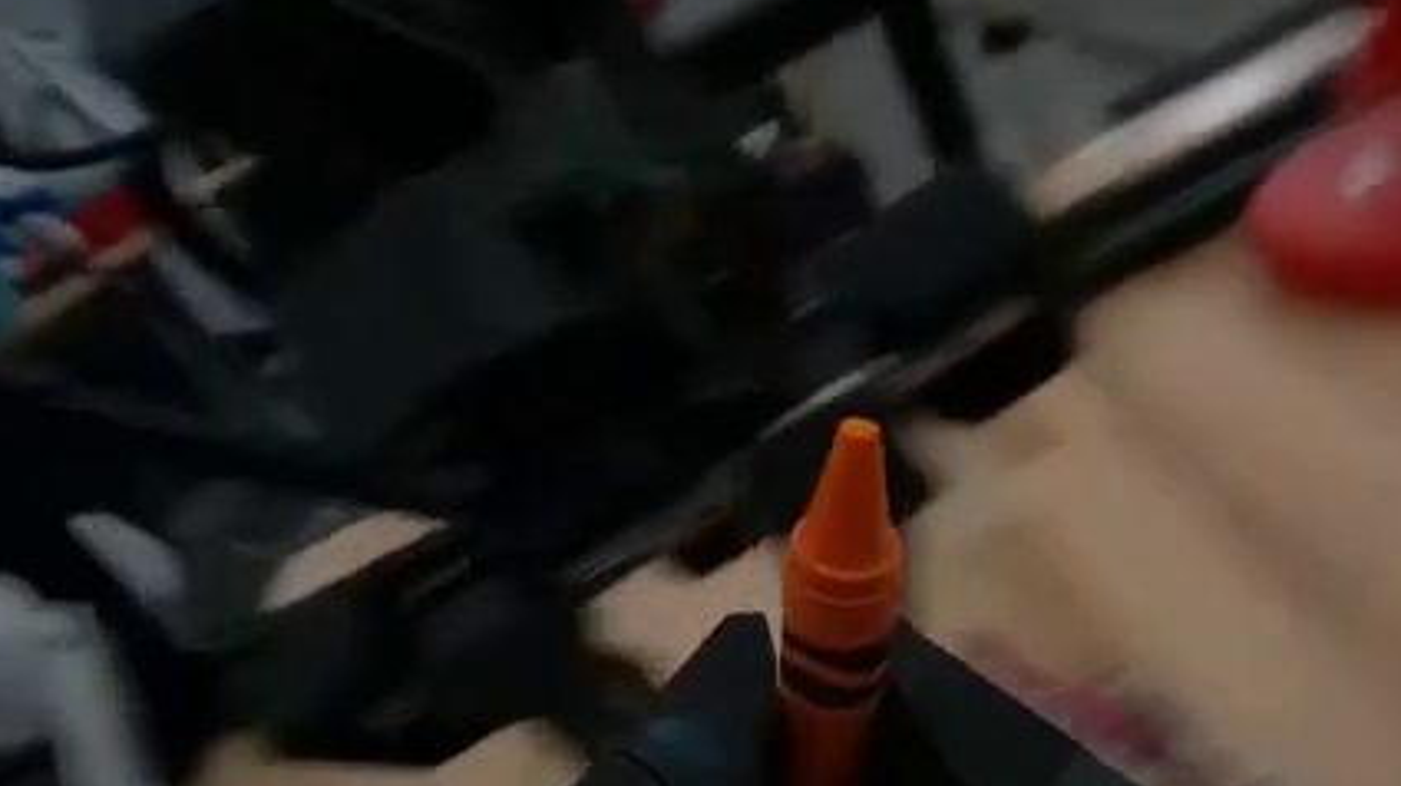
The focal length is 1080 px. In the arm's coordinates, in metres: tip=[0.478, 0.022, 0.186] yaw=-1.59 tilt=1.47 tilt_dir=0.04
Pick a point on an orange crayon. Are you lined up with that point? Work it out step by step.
Orange crayon: at (824, 691)
Going straight down, the gripper lands: below the picture
Gap right in the picture ≈ 0.004 m
Gap up in the picture ≈ -0.021 m (measured parallel to the ground, though from here the point appears above the landing spot)
Picture right, in the arm's axes = (cos(yaw), sin(yaw)) = (cos(-1.59), sin(-1.59)) = (-0.019, -1.000)
Picture up, in the arm's axes = (-sin(yaw), cos(yaw)) = (1.000, -0.019)
Move = gap right · picture right + gap up · picture up = 0.004 · (-0.019, -1.000) + (-0.021) · (1.000, -0.019) = (-0.021, -0.004) m
New position = tip + move = (0.478, 0.022) + (-0.021, -0.004) = (0.457, 0.018) m
Distance to move = √((-0.021)² + (-0.004)²) = 0.021 m
Lined up (within 0.02 m)? 0.021 ≥ 0.02, so no
